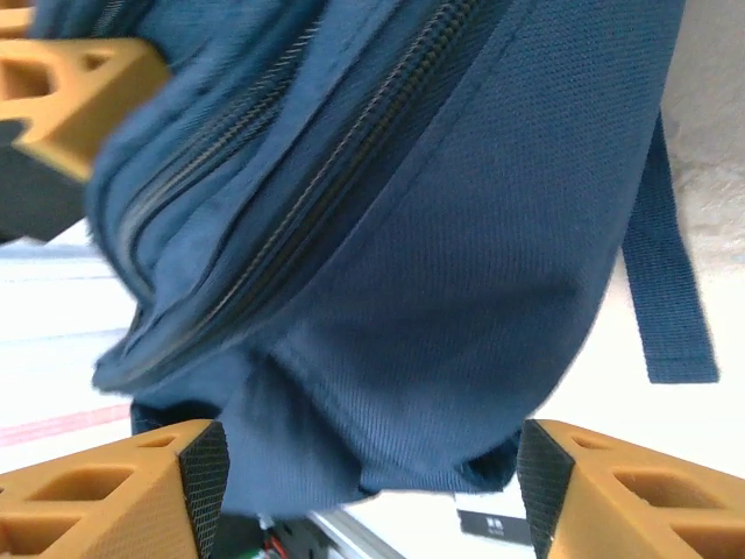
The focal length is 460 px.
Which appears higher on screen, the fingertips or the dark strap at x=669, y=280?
The dark strap at x=669, y=280.
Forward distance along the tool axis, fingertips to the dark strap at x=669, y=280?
9.4 cm.
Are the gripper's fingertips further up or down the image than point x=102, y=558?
Up.
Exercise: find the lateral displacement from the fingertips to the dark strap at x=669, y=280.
Right: 11.7 cm.
